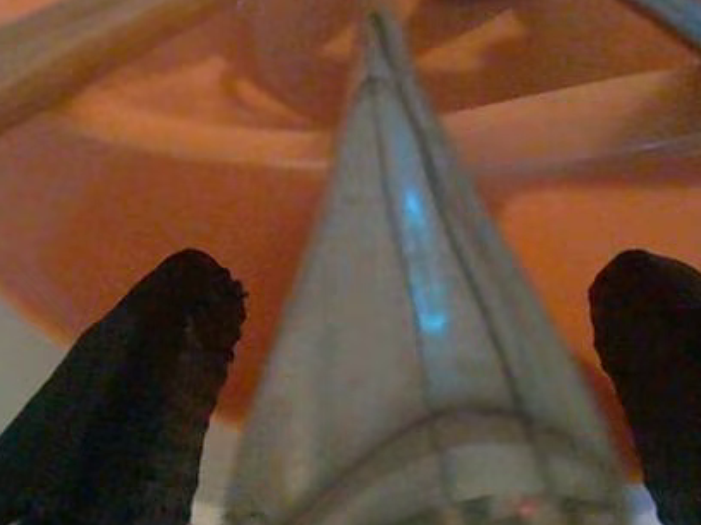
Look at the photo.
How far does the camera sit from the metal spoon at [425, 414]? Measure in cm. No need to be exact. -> 7 centimetres
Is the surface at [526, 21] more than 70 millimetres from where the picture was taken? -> yes
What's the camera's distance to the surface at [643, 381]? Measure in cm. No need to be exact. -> 9 centimetres
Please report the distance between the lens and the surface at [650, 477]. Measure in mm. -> 83 millimetres
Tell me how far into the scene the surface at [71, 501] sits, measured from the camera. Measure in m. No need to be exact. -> 0.06 metres
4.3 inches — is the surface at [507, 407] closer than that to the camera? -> yes
